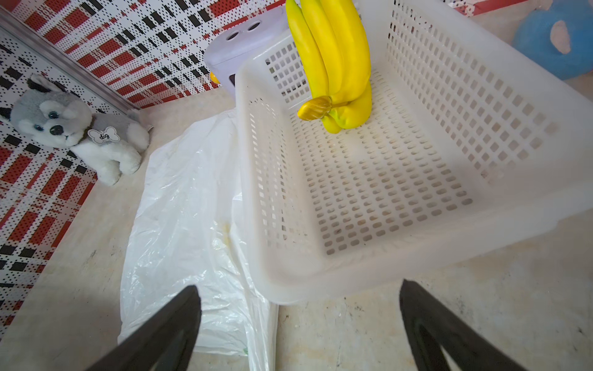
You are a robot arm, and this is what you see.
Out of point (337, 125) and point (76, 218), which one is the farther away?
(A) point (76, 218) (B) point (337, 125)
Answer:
A
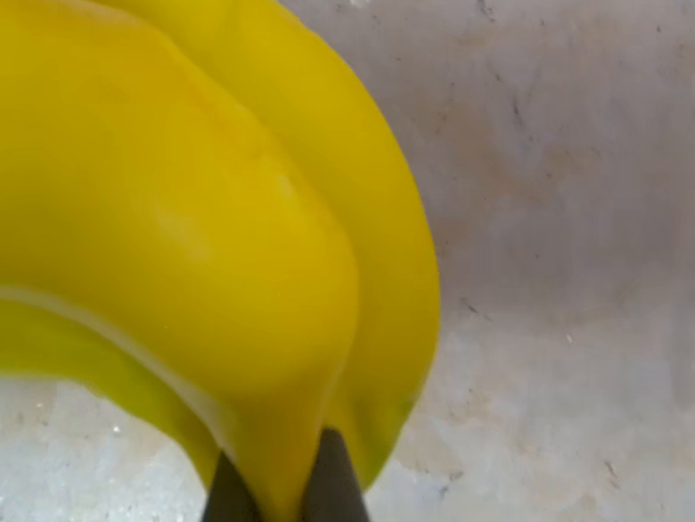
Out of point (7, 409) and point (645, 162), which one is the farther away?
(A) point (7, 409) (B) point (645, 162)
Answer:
B
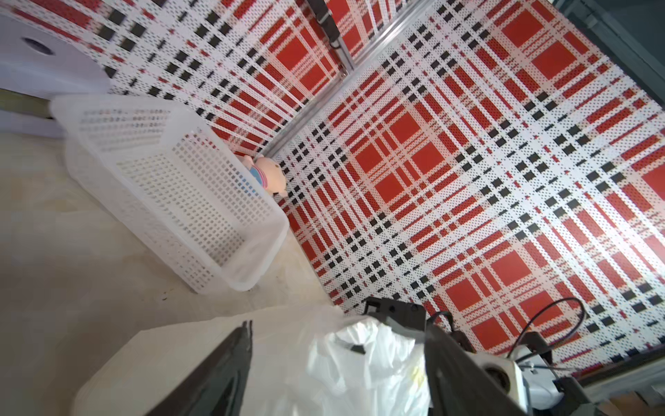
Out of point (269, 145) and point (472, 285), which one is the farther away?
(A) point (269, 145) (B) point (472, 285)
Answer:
A
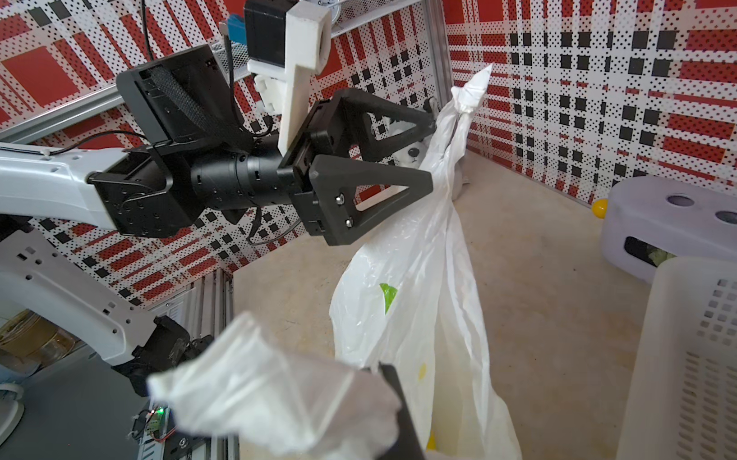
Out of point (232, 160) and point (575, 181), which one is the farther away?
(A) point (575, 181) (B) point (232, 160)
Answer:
A
